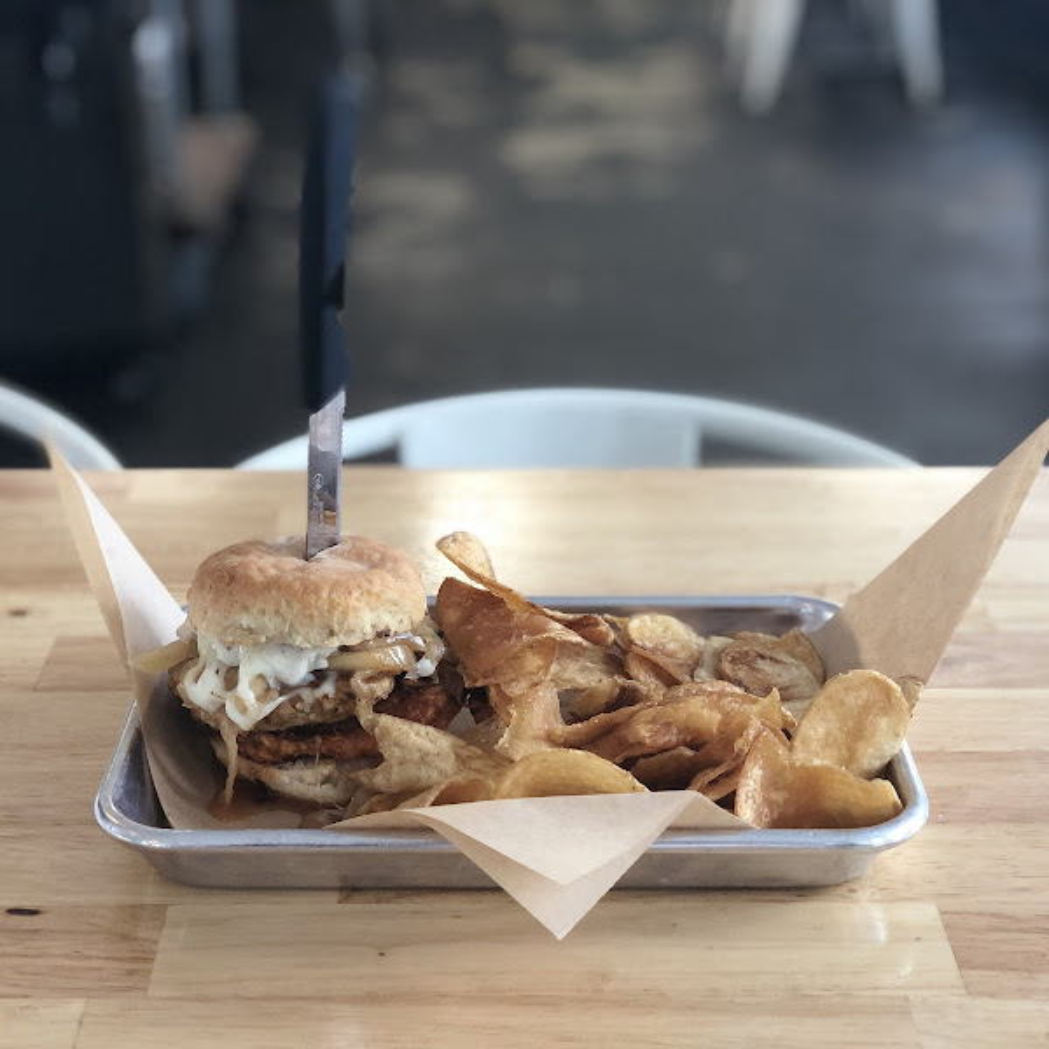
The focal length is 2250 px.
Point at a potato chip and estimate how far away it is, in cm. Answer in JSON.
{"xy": [686, 721], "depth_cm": 89.1}
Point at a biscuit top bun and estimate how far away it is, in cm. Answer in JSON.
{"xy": [306, 593], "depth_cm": 90.4}
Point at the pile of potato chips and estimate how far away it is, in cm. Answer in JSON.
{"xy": [639, 715], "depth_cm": 90.1}
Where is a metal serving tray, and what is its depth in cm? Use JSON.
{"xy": [451, 869], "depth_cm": 87.7}
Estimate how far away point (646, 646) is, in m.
0.98
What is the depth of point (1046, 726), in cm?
102.9
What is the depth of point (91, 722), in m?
1.03
